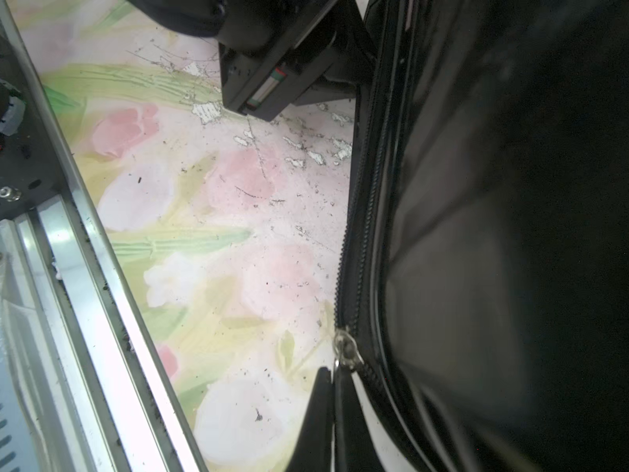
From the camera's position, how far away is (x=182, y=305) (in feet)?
0.716

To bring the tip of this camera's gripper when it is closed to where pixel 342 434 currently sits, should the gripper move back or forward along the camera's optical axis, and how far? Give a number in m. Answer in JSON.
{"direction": "back", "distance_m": 0.030}

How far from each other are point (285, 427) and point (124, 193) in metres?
0.228

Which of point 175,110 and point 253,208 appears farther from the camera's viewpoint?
point 175,110

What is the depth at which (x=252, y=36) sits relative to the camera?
0.118 m

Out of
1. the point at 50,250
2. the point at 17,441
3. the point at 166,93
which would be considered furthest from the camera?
the point at 166,93

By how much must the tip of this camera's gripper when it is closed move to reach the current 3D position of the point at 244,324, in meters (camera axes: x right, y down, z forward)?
(-0.060, 0.015, 0.116)

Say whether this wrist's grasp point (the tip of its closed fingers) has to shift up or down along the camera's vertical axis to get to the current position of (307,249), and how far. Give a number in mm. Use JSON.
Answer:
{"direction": "up", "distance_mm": 39}

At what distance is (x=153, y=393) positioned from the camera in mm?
203

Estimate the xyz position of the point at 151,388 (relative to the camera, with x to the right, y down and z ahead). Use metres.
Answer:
(-0.121, 0.105, 0.204)

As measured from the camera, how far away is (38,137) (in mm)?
255

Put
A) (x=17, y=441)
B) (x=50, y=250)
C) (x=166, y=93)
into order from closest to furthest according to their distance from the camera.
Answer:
(x=17, y=441) → (x=50, y=250) → (x=166, y=93)

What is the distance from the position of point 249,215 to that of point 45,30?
31.5 centimetres

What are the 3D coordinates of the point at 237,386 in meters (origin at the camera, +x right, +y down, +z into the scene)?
(-0.057, 0.104, 0.201)

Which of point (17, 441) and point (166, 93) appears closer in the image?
point (17, 441)

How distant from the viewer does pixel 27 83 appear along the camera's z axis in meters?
0.281

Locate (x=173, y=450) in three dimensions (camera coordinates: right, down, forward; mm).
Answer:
(-99, 141, 193)

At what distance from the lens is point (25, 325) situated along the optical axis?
219 millimetres

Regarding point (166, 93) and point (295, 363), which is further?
point (166, 93)

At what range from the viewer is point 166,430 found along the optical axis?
0.197m

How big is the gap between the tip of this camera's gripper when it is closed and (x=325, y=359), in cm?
11.3

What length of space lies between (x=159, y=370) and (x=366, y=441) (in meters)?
0.200

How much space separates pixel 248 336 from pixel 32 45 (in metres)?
0.379

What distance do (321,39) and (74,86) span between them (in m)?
0.302

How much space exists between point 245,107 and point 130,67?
22.0 centimetres

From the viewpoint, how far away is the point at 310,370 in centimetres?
20.0

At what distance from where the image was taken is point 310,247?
0.224 metres
